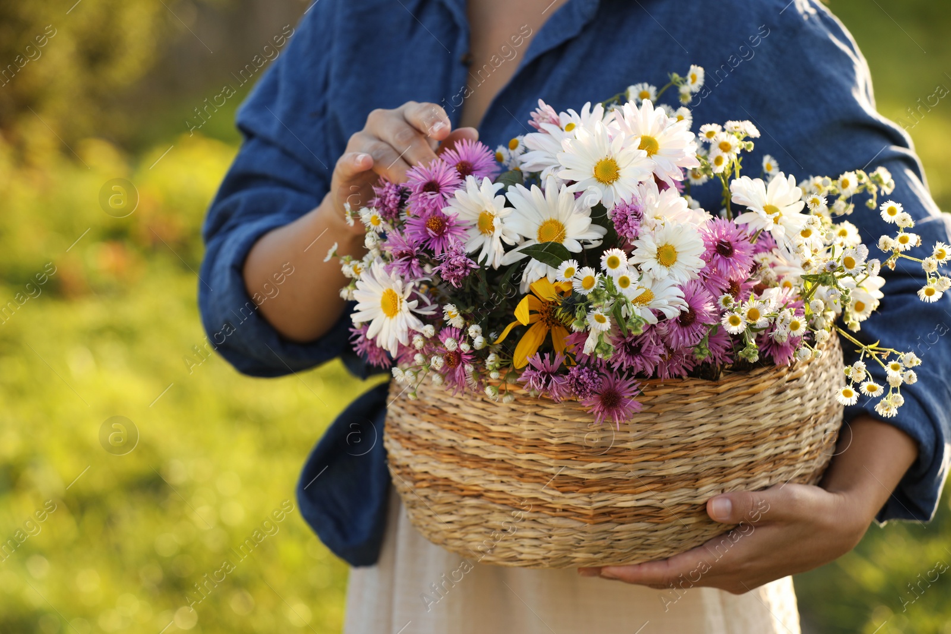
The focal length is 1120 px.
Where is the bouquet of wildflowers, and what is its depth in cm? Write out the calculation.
Pixel: (618, 261)
Endpoints: (328, 256), (946, 256)
Apparent size = 946 − 328 = 618 px
True size ≈ 35.8 cm
Distance from the camera = focal length × true size / apparent size = 1120 × 35.8 / 618 = 64.9 cm
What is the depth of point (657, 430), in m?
0.647
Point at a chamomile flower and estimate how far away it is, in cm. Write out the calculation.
Pixel: (604, 164)
Endpoints: (559, 152), (646, 179)
Apparent size = √((646 − 559)² + (179 − 152)²) = 91 px
True size ≈ 5.1 cm
Distance from the camera = focal length × true size / apparent size = 1120 × 5.1 / 91 = 62.8 cm
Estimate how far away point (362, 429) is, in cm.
90.7
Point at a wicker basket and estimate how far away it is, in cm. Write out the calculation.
Pixel: (605, 470)
Endpoints: (399, 494), (837, 429)
Apparent size = √((837 − 399)² + (494 − 429)²) = 443 px
True size ≈ 26.5 cm
Distance from the camera = focal length × true size / apparent size = 1120 × 26.5 / 443 = 67.0 cm
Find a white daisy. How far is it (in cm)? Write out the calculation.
Pixel: (548, 225)
Endpoints: (521, 289), (572, 193)
Apparent size = √((572 − 521)² + (289 − 193)²) = 109 px
True size ≈ 6.1 cm
Distance from the camera = focal length × true size / apparent size = 1120 × 6.1 / 109 = 62.7 cm
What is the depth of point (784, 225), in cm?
65.5
